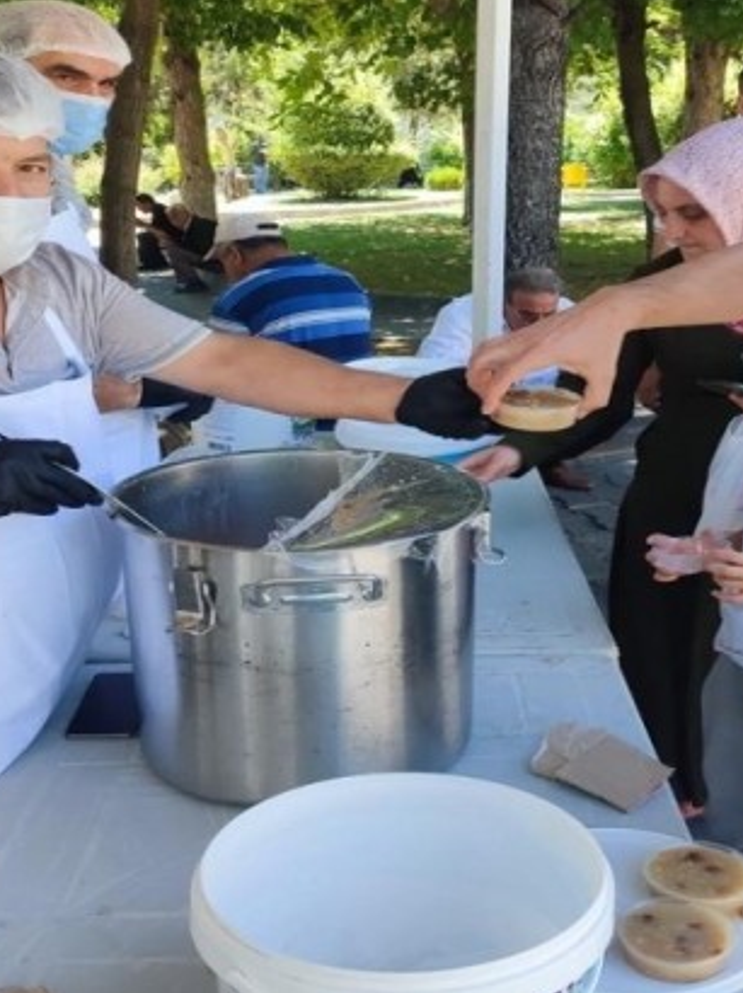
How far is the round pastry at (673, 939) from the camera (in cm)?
124.3
